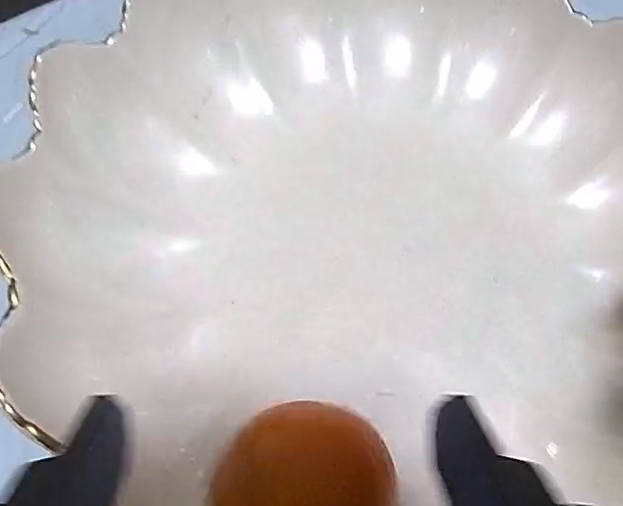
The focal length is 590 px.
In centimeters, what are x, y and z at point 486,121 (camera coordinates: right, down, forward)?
(8.3, -6.2, 26.5)

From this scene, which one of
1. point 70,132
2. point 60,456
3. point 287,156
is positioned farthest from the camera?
point 287,156

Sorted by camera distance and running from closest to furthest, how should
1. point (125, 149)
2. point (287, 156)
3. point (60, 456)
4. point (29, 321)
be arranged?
point (60, 456) → point (29, 321) → point (125, 149) → point (287, 156)

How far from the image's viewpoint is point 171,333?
0.667ft

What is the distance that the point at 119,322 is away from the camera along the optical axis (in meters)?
0.192

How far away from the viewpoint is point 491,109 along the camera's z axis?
0.266 metres

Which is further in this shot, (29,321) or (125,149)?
(125,149)

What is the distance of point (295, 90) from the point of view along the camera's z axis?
260 millimetres

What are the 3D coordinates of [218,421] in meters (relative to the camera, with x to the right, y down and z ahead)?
(-0.030, 0.055, 0.185)

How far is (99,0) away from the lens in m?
0.322

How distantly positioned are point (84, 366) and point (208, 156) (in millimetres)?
111

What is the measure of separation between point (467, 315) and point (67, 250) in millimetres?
147

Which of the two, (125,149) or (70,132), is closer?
(70,132)

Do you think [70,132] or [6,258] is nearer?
[6,258]

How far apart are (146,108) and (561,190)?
0.183 metres

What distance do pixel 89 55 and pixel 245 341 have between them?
0.124 m

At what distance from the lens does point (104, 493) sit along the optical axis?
9.4cm

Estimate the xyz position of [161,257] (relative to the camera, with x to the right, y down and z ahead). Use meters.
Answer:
(-0.057, 0.002, 0.219)

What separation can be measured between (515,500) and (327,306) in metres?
0.140

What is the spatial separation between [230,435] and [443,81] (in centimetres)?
18.7

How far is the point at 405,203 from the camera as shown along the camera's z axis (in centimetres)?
24.4

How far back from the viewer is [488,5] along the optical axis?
25.5 cm

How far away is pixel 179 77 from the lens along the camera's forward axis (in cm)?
23.6
